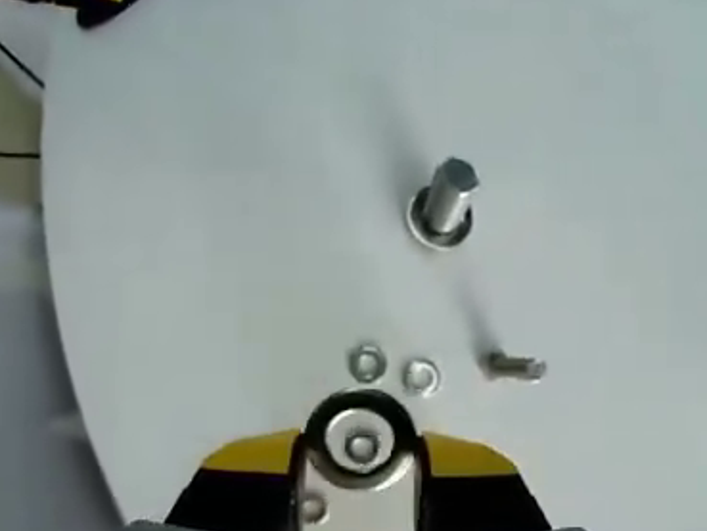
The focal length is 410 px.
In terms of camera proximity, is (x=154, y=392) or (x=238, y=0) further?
(x=238, y=0)

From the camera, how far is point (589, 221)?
0.22 metres

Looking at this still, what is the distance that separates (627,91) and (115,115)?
15.37 inches

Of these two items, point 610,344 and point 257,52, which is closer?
point 610,344

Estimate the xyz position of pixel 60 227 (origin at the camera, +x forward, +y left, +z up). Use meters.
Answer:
(0.240, 0.212, 0.027)

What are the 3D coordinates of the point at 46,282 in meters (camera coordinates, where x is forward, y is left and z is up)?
(0.238, 0.225, -0.014)

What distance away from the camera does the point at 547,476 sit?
0.19 m

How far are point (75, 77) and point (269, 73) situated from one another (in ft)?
0.63

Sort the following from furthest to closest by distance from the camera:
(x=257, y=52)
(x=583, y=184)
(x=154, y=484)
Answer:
(x=257, y=52)
(x=583, y=184)
(x=154, y=484)

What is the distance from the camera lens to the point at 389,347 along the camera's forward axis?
0.21m

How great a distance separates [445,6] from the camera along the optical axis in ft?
0.86

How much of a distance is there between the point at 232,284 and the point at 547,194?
0.19 metres

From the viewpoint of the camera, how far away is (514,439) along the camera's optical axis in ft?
0.64

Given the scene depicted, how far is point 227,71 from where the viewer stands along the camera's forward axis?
25.6 cm

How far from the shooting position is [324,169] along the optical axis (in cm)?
23.5

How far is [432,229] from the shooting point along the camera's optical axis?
20.5cm

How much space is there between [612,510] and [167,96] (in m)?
0.41

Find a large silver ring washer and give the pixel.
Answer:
(334,438)
